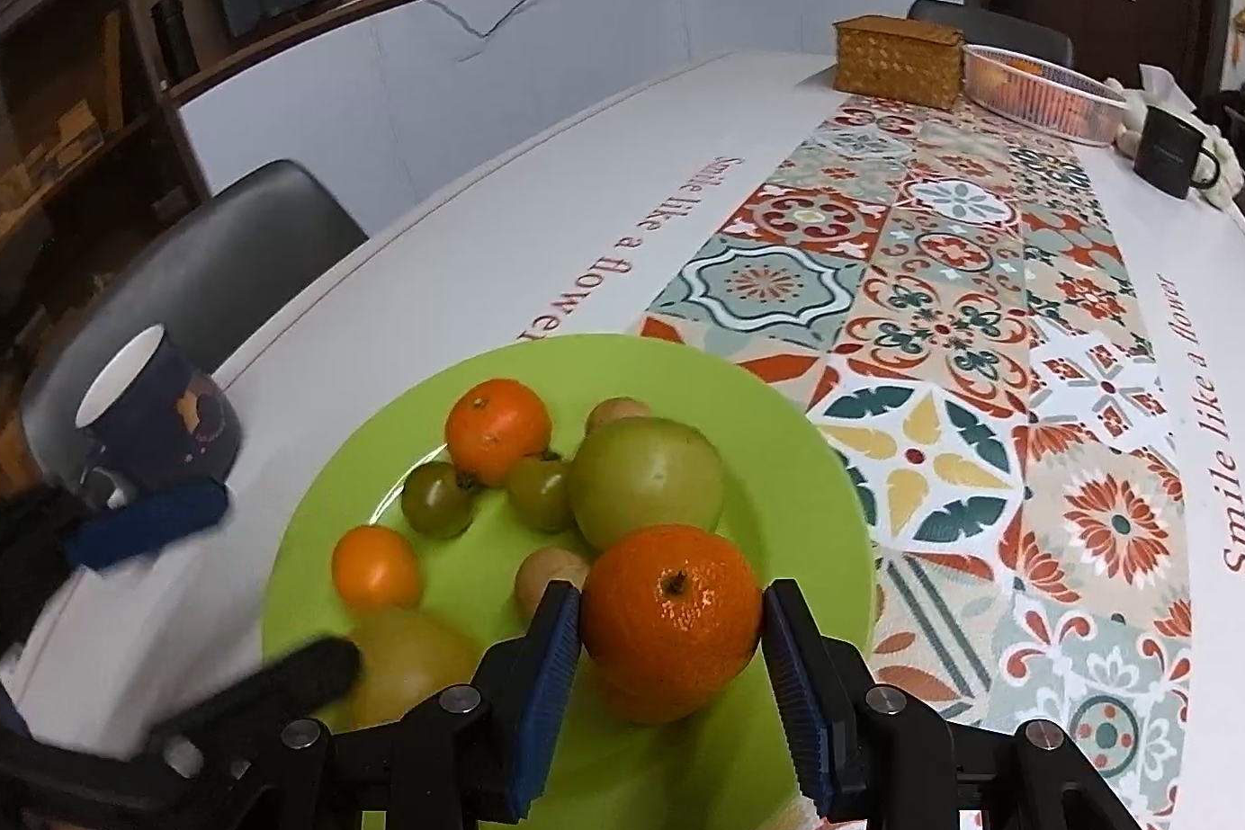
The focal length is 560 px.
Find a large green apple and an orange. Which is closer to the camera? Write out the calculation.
Large green apple: at (635, 473), depth ~ 15.8 cm
Orange: at (670, 599), depth ~ 10.8 cm
Comparison: 10.8 < 15.8
Answer: orange
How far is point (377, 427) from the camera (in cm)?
22.1
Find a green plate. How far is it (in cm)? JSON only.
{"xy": [635, 810], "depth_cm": 12.5}
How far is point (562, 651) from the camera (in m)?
0.101
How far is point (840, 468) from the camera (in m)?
0.184
